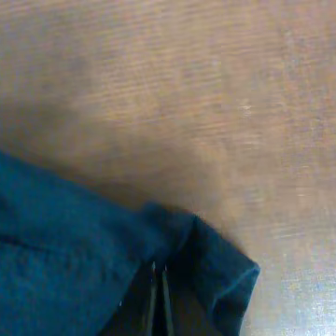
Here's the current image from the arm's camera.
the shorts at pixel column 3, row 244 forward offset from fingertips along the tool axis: 18 millimetres
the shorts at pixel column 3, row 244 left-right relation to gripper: left
